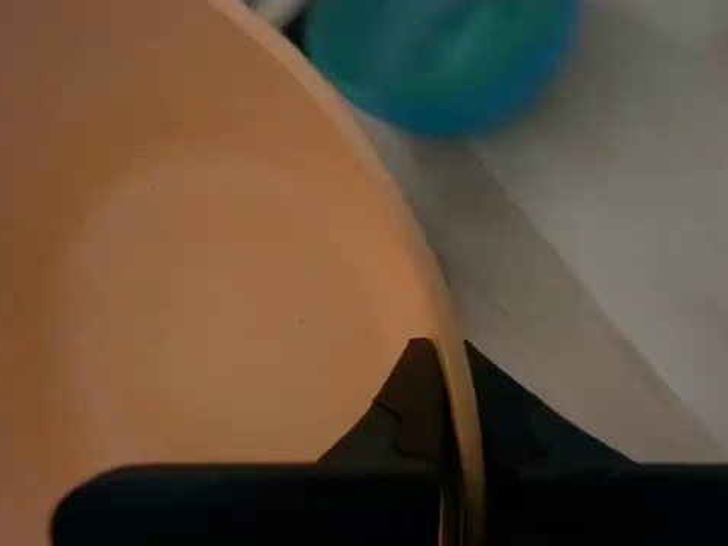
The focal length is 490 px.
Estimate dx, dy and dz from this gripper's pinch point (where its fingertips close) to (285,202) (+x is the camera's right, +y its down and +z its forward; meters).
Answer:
(-0.041, -0.040, 0.030)

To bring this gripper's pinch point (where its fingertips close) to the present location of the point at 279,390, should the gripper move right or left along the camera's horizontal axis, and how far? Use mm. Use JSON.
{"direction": "left", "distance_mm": 44}

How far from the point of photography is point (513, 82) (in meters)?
0.271

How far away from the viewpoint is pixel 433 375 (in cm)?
8.5

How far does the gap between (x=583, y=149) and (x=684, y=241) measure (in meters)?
0.085

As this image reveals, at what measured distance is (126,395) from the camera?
0.162 metres

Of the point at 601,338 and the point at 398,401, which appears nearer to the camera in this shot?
the point at 398,401

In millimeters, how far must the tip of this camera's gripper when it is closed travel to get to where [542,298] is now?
188

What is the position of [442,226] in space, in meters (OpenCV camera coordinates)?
(0.054, -0.032, 0.335)

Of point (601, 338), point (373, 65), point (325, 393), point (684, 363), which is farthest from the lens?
point (373, 65)

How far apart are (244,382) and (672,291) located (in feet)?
0.698

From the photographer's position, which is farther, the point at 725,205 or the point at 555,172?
the point at 555,172

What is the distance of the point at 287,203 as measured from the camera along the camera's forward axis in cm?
13.8

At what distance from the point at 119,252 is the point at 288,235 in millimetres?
60

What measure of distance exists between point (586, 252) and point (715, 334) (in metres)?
0.077

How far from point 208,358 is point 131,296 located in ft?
0.108

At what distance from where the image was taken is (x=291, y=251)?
0.140m

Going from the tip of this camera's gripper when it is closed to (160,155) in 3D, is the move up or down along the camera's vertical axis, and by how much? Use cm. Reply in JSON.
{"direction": "up", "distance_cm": 5.5}

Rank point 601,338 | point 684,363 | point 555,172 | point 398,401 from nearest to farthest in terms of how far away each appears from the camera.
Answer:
1. point 398,401
2. point 684,363
3. point 601,338
4. point 555,172

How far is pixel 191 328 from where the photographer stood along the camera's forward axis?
154 mm

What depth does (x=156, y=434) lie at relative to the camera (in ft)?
0.521

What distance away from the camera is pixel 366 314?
133 millimetres

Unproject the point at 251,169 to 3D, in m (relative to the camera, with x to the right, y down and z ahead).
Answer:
(-0.031, -0.029, 0.139)

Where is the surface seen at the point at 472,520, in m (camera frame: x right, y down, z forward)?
(0.017, 0.040, 0.077)

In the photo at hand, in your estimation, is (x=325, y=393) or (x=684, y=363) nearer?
(x=325, y=393)

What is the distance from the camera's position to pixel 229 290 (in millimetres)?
149
